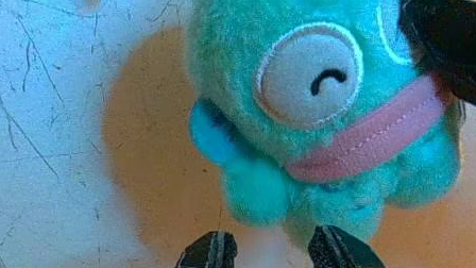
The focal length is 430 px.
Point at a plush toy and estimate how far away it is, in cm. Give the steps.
Position in the image: (321, 118)
Edges: (197, 89), (445, 89)
Apparent size = 445 − 197 = 248 px
Real size ≈ 6.3 cm
Distance from the camera = focal length × real size ÷ apparent size = 430 × 6.3 ÷ 248 = 10.9 cm
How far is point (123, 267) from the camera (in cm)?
16.2
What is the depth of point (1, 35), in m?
0.116
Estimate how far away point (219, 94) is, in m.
0.107
